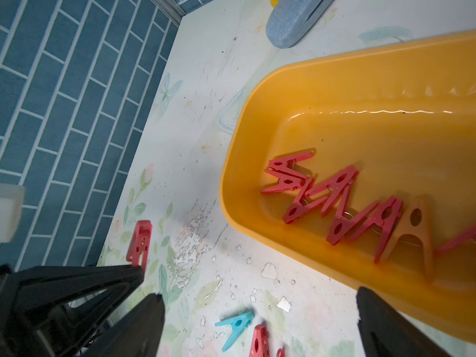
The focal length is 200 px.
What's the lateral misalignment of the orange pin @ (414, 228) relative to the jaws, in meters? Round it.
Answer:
right 0.13 m
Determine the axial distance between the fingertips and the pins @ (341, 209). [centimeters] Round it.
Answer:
approximately 11 cm
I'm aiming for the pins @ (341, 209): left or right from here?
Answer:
right
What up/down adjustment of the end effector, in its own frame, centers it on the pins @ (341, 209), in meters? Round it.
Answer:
down 0.02 m
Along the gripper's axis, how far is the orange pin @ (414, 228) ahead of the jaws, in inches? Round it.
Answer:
approximately 3 in
